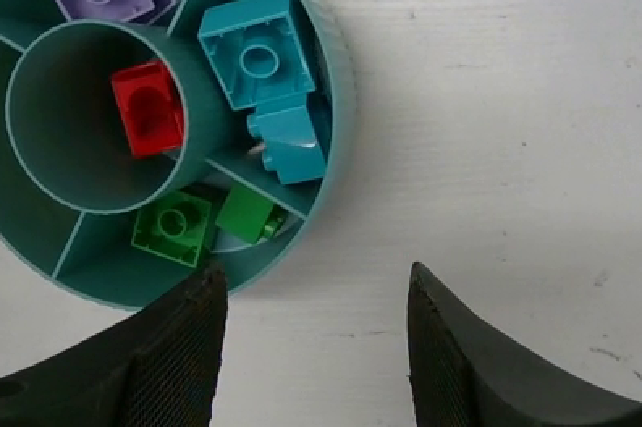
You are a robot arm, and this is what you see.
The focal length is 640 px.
> Considering only horizontal position, should the red lego at (146,107) be moved right or left to be centred in the frame?
Right
> Would going 20 cm forward leave the gripper's fingertips short of the red lego at (146,107)?
No
